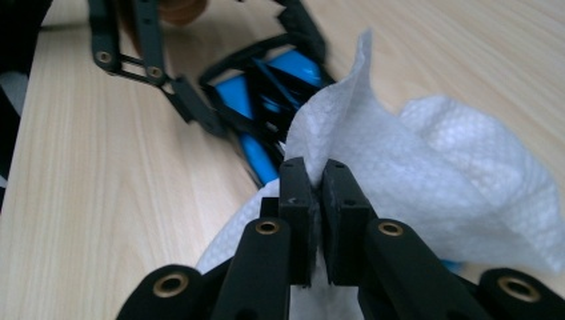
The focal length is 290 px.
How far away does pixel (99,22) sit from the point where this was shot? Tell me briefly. Depth: 13.6 centimeters.
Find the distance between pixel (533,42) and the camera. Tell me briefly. About 18.8 centimeters.
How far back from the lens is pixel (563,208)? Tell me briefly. Maybe 11.5 centimeters.
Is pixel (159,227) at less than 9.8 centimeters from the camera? No
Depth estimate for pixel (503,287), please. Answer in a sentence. It's roughly 5.2 centimeters from the lens.
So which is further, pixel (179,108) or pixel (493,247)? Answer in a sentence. It's pixel (179,108).
